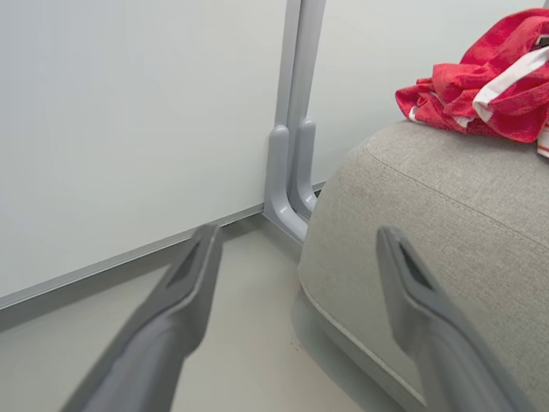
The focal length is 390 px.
From where the picture was taken, the surface at (70,47) is about 49 cm away.
Of the jersey at (517,79) and the grey post at (295,104), the more distant from the viewpoint is the grey post.
The distance between the camera and the sofa at (533,277) comes out to 32 cm.
The estimated depth of the surface at (98,89) from the camera is 53 cm.
